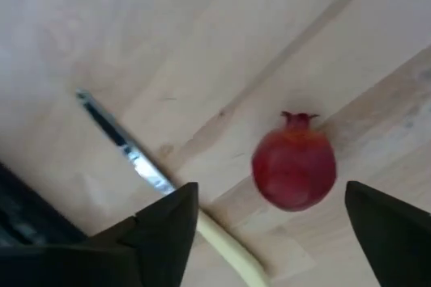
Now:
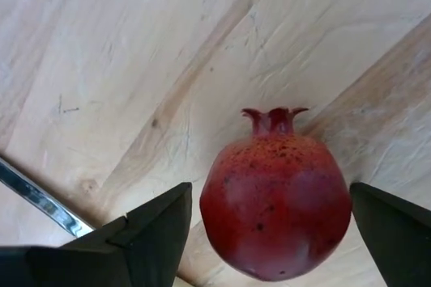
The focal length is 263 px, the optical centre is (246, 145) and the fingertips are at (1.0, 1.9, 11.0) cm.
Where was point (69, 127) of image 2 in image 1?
[165, 110]
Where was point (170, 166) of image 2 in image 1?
[228, 143]
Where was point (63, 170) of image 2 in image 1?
[153, 138]
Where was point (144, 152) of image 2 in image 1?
[212, 131]
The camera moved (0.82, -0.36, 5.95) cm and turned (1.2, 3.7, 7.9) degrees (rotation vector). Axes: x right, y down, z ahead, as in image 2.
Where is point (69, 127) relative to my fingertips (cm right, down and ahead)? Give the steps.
Same point in image 1: (165, 110)
Lens distortion: small
Without the rotation = (165, 110) rotated by (-1.2, -3.7, -7.9) degrees = (142, 128)
Parallax in x = 142 - 69 = 73 px
Pixels from centre = 142 - 246 = -104 px
Depth = (focal length × move right - pixels from centre × move ahead) / parallax = (263 × 0.82 - (-104) × 5.95) / 73 = (215.66 - (-618.8)) / 73 = 834.46 / 73 = 11.4 cm
Right of the camera = (x - centre x) × depth / focal length = (69 - 246) × 11.4 / 263 = -7.7 cm
Down from the camera = (y - centre y) × depth / focal length = (127 - 145) × 11.4 / 263 = -0.8 cm
Offset = (right, down, depth) - fingertips = (-7.7, -0.8, 11.4) - (1.0, 1.9, 11.0) = (-8.7, -2.7, 0.4) cm
Between the fingers? no
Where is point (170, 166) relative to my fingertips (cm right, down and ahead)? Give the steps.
Same point in image 1: (228, 143)
Lens distortion: small
Without the rotation = (228, 143) rotated by (-1.2, -3.7, -7.9) degrees = (211, 152)
Parallax in x = 211 - 170 = 41 px
Pixels from centre = 211 - 246 = -35 px
Depth = (focal length × move right - pixels from centre × move ahead) / parallax = (263 × 0.82 - (-35) × 5.95) / 41 = (215.66 - (-208.25)) / 41 = 423.91 / 41 = 10.3 cm
Right of the camera = (x - centre x) × depth / focal length = (170 - 246) × 10.3 / 263 = -3.0 cm
Down from the camera = (y - centre y) × depth / focal length = (166 - 145) × 10.3 / 263 = 0.8 cm
Offset = (right, down, depth) - fingertips = (-3.0, 0.8, 10.3) - (1.0, 1.9, 11.0) = (-4.0, -1.1, -0.7) cm
Between the fingers? maybe
